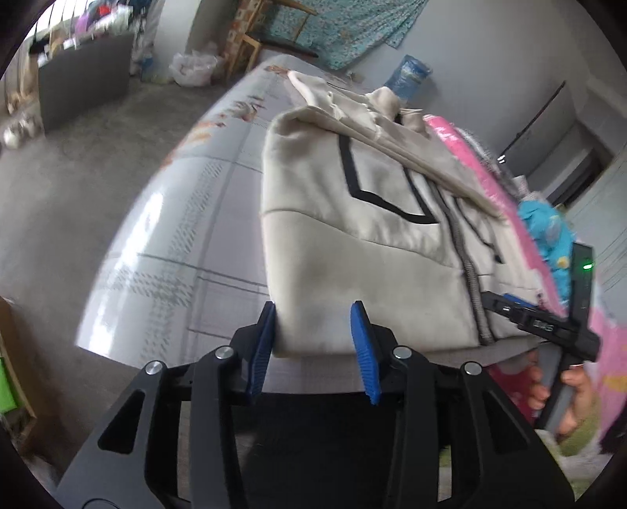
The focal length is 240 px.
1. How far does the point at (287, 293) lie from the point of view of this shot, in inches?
Maybe 4.9 in.
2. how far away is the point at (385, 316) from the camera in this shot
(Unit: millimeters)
That's 156 mm.
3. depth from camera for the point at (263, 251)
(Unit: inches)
Looks like 5.9 in.
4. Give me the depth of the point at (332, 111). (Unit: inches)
Somewhere near 12.1 in.
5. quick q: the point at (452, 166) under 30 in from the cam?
yes
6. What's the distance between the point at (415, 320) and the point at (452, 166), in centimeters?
approx 43.6 cm
